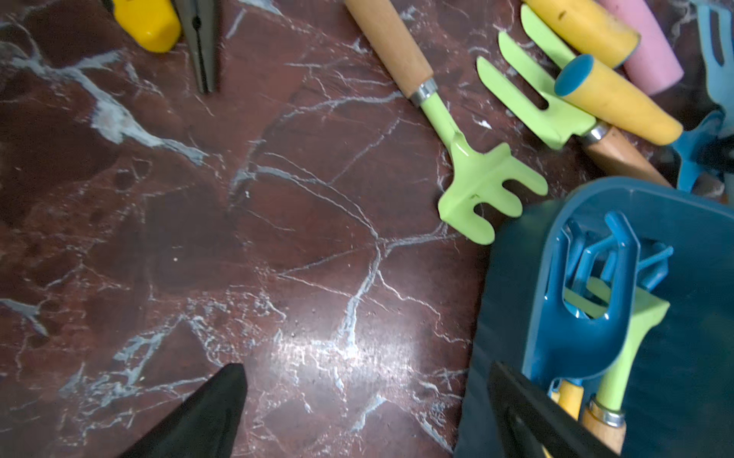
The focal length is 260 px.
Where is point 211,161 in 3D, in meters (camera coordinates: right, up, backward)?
(-0.101, 0.041, -0.167)

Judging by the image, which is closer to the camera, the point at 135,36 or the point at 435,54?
the point at 135,36

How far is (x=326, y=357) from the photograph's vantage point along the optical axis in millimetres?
182

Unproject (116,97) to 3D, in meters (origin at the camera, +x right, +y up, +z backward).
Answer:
(-0.154, 0.076, -0.158)

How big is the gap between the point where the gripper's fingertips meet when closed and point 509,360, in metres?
0.096

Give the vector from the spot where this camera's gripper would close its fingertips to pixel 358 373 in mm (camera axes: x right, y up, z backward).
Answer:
(-6, -49, -91)

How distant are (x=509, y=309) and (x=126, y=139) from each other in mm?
254

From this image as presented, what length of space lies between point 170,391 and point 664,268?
35.2 cm

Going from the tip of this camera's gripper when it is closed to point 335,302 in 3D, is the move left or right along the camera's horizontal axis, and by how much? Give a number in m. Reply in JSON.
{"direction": "left", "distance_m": 0.022}

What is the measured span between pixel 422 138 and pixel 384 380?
17.0 centimetres

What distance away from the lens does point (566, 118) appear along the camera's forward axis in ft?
0.646

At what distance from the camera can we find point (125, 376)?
162 mm

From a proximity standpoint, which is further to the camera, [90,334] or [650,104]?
[650,104]

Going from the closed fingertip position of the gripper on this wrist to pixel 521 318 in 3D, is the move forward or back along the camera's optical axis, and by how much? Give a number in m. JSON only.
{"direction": "forward", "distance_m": 0.045}

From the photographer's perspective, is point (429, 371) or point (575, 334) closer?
point (575, 334)

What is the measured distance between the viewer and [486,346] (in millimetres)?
173

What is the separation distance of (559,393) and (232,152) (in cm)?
28.7

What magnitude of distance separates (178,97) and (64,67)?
0.205 feet

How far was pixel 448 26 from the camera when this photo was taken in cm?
19.2

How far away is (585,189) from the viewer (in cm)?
13.6

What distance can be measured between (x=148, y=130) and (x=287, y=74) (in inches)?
3.68

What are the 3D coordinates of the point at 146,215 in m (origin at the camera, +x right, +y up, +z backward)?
(-0.139, 0.008, -0.162)

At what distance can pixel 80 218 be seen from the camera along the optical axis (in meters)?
0.157

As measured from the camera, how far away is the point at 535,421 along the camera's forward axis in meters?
0.071

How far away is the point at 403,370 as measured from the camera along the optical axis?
0.192 meters
